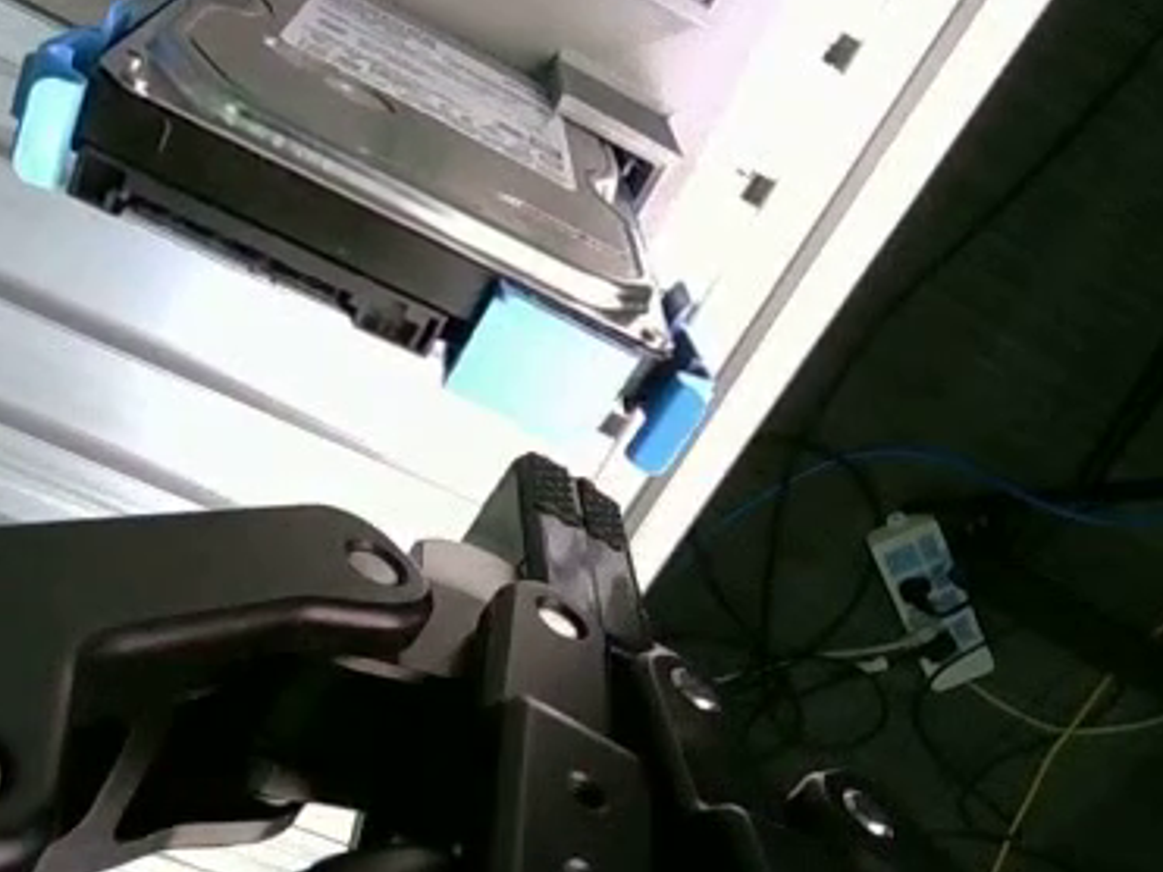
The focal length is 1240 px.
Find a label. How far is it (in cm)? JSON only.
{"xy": [336, 29], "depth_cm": 25.1}
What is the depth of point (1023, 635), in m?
1.421
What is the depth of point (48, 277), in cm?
35.9
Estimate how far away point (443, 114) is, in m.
0.239
